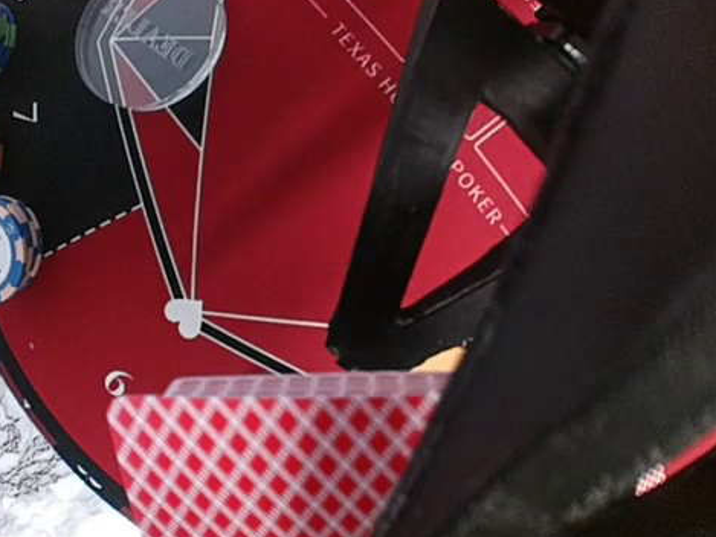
what's the real distance the spot at pixel [499, 528] to the spot at pixel [328, 80]
Measure in millimetres. Answer: roughly 170 mm
Is the spot at pixel [499, 528] further away from the camera than the spot at pixel [524, 110]? Answer yes or no. Answer: no
100 mm: is the spot at pixel [319, 296] farther than that from the camera? Answer yes or no. Answer: yes
The spot at pixel [503, 185] is how far from the spot at pixel [524, 110], in millimetres? Answer: It's about 98 mm.
How far are the spot at pixel [153, 391] and the spot at pixel [414, 130] from each other, in millimetres? Answer: About 158 mm, straight-line.
For this image, is the spot at pixel [328, 80] less than 300 mm away from the camera? Answer yes or no. Answer: yes
